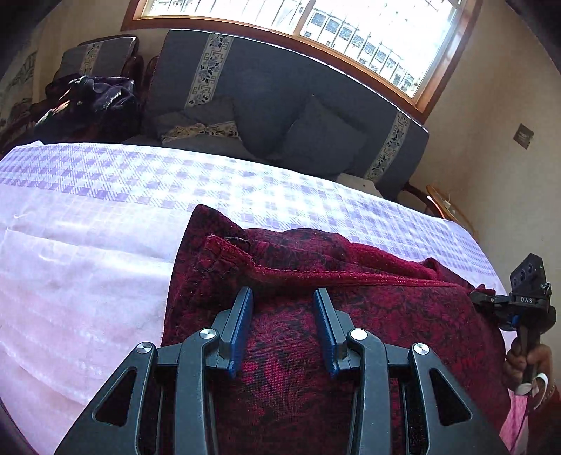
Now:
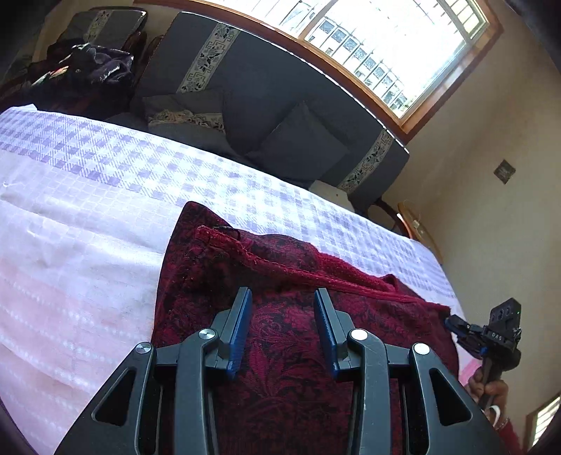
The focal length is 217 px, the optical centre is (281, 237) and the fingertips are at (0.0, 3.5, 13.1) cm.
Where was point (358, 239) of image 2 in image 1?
[391, 225]
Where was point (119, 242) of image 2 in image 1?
[129, 256]
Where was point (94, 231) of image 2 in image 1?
[104, 248]
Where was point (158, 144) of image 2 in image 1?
[165, 155]
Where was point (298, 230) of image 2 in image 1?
[325, 221]
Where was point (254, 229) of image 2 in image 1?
[276, 226]
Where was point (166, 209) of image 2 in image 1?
[177, 217]
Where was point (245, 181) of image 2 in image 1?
[261, 179]
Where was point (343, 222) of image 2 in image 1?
[372, 209]
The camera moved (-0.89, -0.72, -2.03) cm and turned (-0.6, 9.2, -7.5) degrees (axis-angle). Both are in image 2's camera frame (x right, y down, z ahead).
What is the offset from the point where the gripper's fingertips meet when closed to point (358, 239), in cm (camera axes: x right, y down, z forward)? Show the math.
Match in image 1: (391, 225)
Lens distortion: small
Without the rotation = (391, 225) rotated by (0.6, -9.2, 7.5) degrees = (351, 235)
Shift in x = 351 − 358 = -7 px, too small to triangulate
Depth ≈ 34.6 cm
Right of the camera ≈ 12.8 cm
Down from the camera ≈ 0.3 cm
From the fingertips = (right, down, depth) − fingertips = (12.8, 0.3, 34.6) − (0.0, 3.5, 13.1) = (12.8, -3.2, 21.5) cm
Would closing now pinch that exact spot? no
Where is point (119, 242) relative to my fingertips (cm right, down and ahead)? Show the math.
Match in image 1: (129, 256)
Lens distortion: large, but it mostly cancels out here
Without the rotation = (129, 256) rotated by (0.6, -9.2, 7.5) degrees = (69, 231)
Shift in x = 69 − 119 = -50 px
Pixels from centre = 69 − 281 = -212 px
Depth = (focal length × move right − pixels from centre × move ahead) / shift = (217 × (-0.89) − (-212) × (-2.03)) / (-50) = (-193.13 − 430.36) / (-50) = -623.49 / (-50) = 12.5 cm
Right of the camera ≈ -11.7 cm
Down from the camera ≈ 0.4 cm
From the fingertips = (right, down, depth) − fingertips = (-11.7, 0.4, 12.5) − (0.0, 3.5, 13.1) = (-11.7, -3.1, -0.6) cm
Would closing now pinch that exact spot? no
